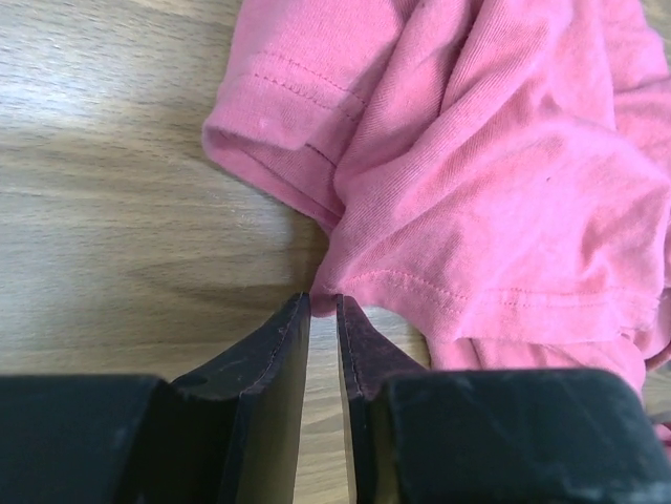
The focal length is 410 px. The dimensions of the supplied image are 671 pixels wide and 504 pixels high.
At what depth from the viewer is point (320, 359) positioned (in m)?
0.17

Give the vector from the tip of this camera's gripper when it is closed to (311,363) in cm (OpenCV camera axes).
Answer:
(-0.5, 2.7, 1.8)

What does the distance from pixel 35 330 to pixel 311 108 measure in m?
0.11

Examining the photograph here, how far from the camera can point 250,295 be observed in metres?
0.15

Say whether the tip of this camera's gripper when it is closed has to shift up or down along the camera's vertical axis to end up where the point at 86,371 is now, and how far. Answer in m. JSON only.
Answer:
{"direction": "down", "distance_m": 0.020}

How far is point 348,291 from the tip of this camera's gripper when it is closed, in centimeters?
1.1

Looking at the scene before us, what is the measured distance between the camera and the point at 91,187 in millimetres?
120

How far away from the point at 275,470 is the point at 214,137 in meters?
0.09

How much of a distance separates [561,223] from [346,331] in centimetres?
11.7

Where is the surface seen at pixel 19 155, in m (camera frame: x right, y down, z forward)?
(-0.087, -0.028, 0.111)

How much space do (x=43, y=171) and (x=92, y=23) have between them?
1.68 inches

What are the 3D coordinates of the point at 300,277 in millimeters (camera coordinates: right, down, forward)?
(-14, 7, 156)

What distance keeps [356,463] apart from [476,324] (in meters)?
0.12

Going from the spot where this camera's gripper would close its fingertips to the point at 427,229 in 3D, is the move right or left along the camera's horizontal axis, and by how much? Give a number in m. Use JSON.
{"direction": "right", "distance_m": 0.037}

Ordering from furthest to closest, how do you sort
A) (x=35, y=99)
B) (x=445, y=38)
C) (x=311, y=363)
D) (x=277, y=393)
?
(x=311, y=363), (x=445, y=38), (x=35, y=99), (x=277, y=393)

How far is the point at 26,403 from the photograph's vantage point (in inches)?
1.31

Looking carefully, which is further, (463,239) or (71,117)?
(463,239)

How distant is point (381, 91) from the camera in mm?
130

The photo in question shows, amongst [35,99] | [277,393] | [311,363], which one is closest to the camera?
[277,393]

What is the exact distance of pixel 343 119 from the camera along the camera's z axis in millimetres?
136

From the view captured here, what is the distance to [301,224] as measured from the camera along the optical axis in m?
0.15

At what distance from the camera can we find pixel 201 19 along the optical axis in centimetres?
12.1

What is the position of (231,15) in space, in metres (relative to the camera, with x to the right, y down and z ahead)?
(-0.033, -0.074, 0.124)

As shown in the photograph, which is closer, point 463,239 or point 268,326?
point 268,326

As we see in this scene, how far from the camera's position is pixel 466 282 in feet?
0.49

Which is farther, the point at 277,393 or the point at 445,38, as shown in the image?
the point at 445,38

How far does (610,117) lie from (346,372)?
0.17 metres
